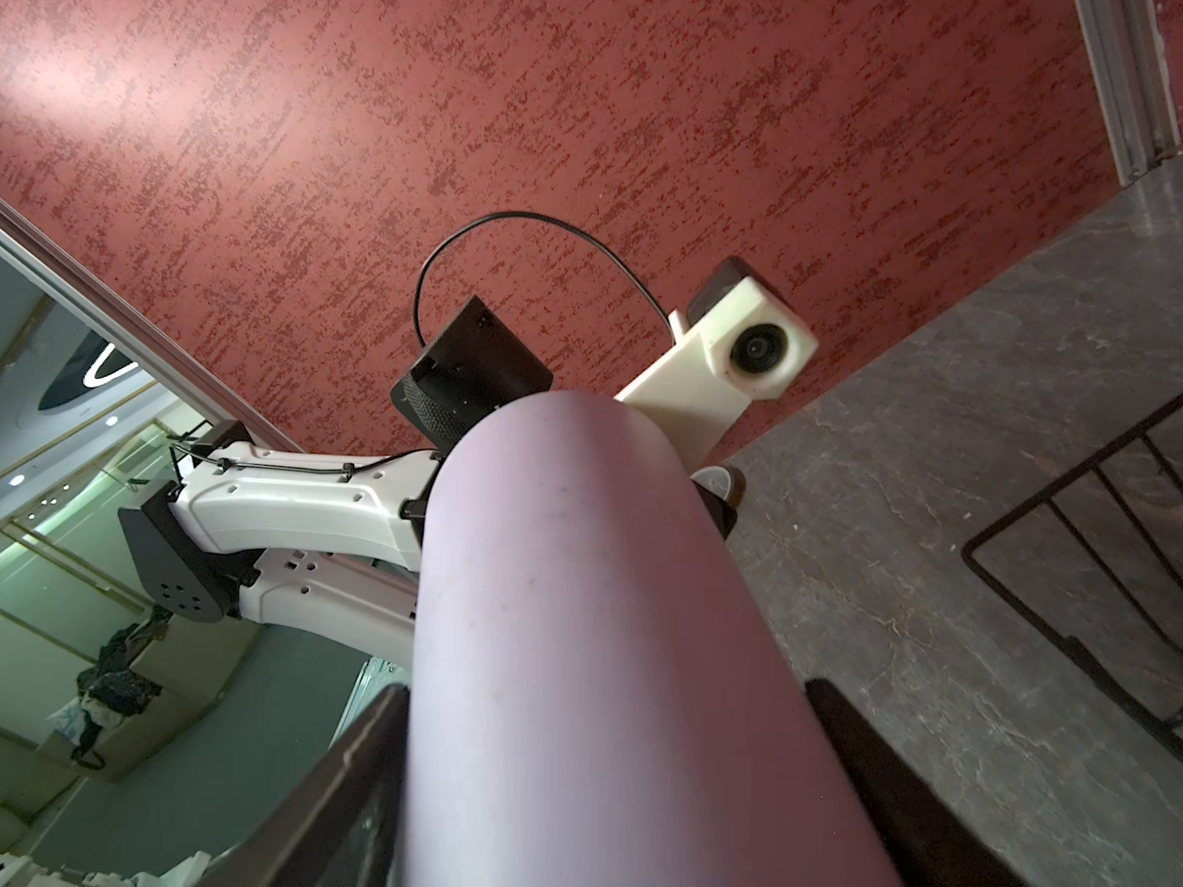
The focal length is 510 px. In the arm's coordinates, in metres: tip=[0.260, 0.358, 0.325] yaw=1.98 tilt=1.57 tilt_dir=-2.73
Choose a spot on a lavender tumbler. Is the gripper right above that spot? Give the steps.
Lavender tumbler: pixel (571, 649)
Going straight down, the gripper lands at: (592, 713)
Offset right in the picture ≈ 0.013 m, after correcting for the viewing angle (in raw pixels, the point is left of the landing spot)
Offset up in the picture ≈ -0.009 m, after correcting for the viewing angle (in raw pixels, the point is above the landing spot)
Picture right, in the arm's axes = (cos(yaw), sin(yaw)) = (cos(1.98), sin(1.98)) = (-0.398, 0.917)
Picture up, in the arm's axes = (-sin(yaw), cos(yaw)) = (-0.917, -0.398)
Move = offset right × picture right + offset up × picture up = 0.013 × (-0.398, 0.917) + (-0.009) × (-0.917, -0.398) = (0.003, 0.016) m
Goal = tip + move = (0.260, 0.358) + (0.003, 0.016) = (0.263, 0.374) m
Distance to move = √(0.003² + 0.016²) = 0.016 m
Lined up (within 0.02 m)? 0.016 < 0.02, so yes
